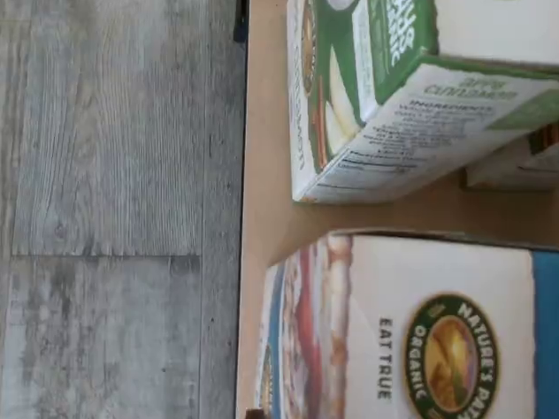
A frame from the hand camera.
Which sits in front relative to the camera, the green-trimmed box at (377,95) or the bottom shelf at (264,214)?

The green-trimmed box

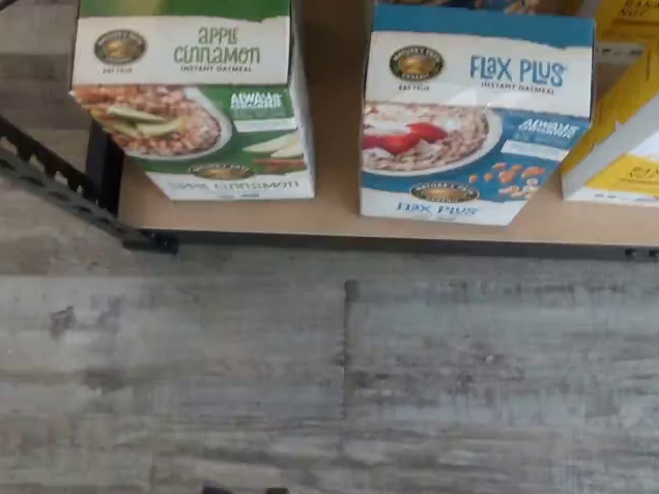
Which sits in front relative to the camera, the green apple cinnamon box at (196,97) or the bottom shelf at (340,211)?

The green apple cinnamon box

